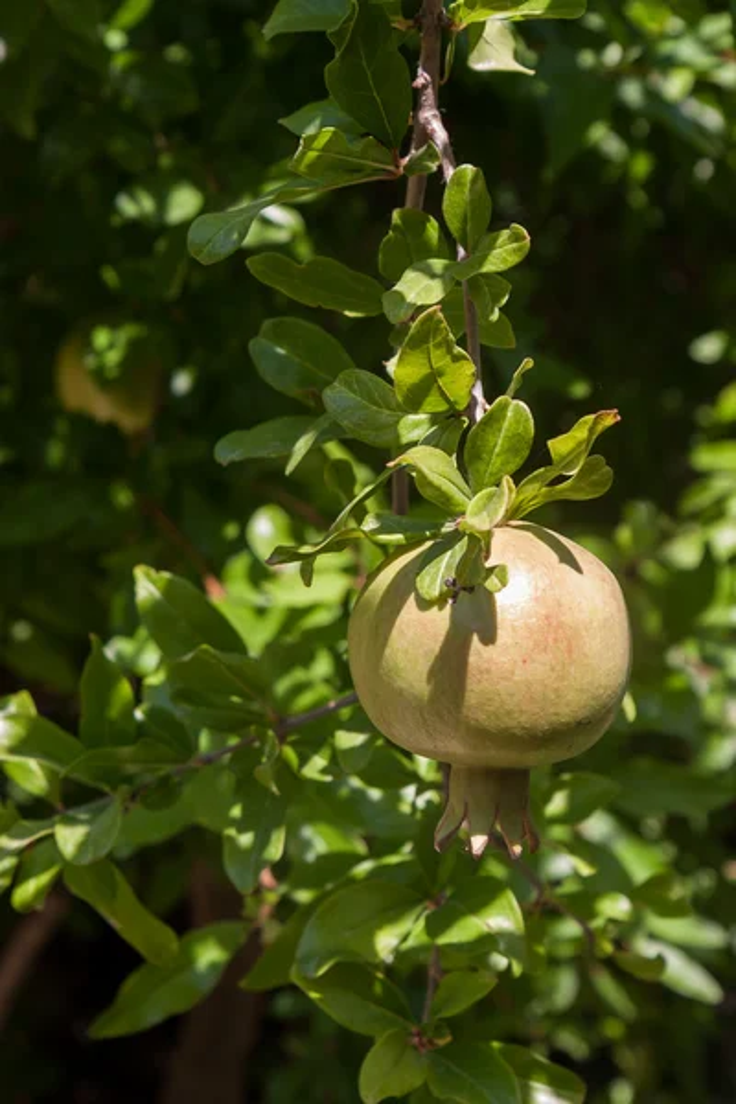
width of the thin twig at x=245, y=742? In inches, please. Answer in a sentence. From the image, the width of the thin twig at x=245, y=742 is estimated at 0.1 inches.
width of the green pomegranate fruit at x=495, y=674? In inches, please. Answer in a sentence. From the image, the width of the green pomegranate fruit at x=495, y=674 is estimated at 3.2 inches.
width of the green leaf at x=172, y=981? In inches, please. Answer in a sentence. From the image, the width of the green leaf at x=172, y=981 is estimated at 0.8 inches.
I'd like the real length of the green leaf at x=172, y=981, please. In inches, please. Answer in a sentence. The actual length of the green leaf at x=172, y=981 is close to 2.5 inches.
